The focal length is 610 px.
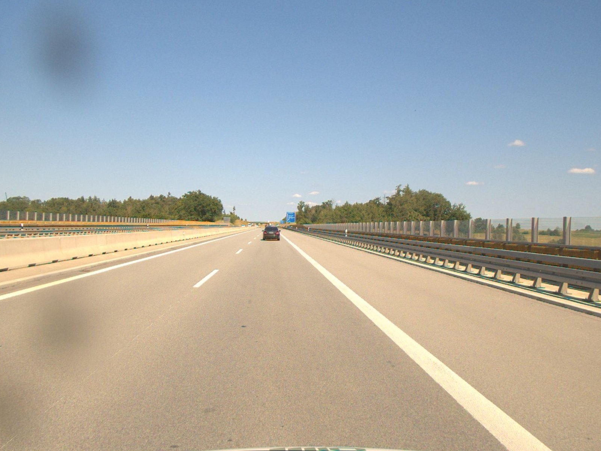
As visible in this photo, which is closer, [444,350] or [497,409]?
[497,409]

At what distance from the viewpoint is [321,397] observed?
5579 millimetres

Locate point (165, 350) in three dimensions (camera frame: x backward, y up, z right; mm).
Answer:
(-7589, -1494, -1698)

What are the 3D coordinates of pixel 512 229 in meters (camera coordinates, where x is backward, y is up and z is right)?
(-20.47, -0.11, 7.08)

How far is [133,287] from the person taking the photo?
14.9 meters

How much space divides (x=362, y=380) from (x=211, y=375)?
1.56 meters

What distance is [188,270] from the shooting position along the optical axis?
20337 millimetres

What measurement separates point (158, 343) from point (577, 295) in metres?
9.31

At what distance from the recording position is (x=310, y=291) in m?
14.3

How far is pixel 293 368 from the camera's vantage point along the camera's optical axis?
21.7ft

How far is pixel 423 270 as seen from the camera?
20686mm

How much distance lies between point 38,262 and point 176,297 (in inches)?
313

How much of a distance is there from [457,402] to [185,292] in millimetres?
9272

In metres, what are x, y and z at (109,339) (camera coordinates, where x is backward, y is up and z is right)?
(-8.11, -1.47, -2.57)

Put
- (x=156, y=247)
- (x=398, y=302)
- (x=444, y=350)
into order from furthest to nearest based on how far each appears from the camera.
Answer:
1. (x=156, y=247)
2. (x=398, y=302)
3. (x=444, y=350)

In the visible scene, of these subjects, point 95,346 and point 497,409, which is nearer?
point 497,409

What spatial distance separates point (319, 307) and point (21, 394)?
6674mm

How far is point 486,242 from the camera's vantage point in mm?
22470

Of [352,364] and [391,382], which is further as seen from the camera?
[352,364]

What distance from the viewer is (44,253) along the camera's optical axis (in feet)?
64.4

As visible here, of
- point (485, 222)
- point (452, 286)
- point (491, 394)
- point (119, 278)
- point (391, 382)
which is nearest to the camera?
point (491, 394)

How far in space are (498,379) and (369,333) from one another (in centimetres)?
280

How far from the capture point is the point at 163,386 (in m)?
5.85
